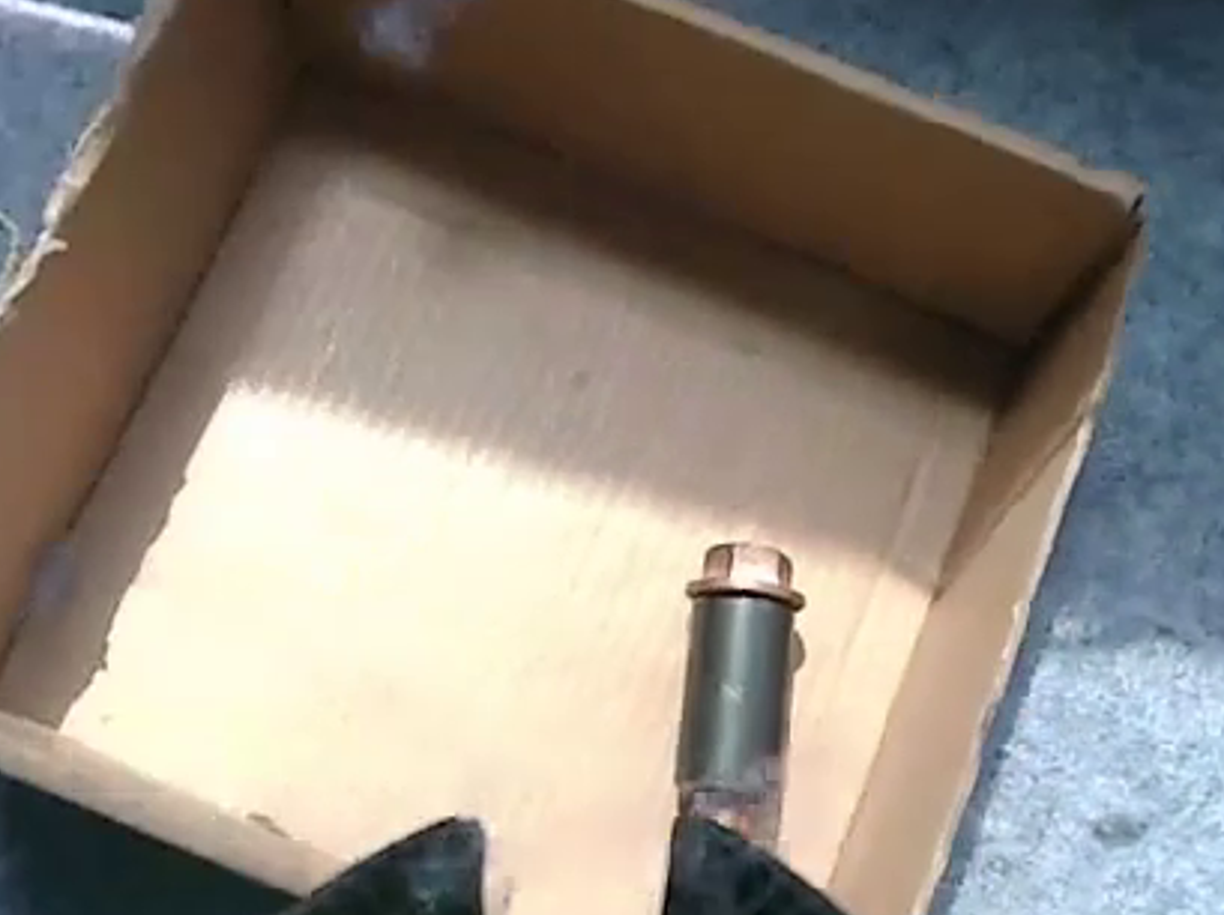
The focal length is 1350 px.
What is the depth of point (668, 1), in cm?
21.5
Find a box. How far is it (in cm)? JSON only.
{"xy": [468, 285], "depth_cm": 25.9}
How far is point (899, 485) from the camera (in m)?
0.256
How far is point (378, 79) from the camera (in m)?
0.263
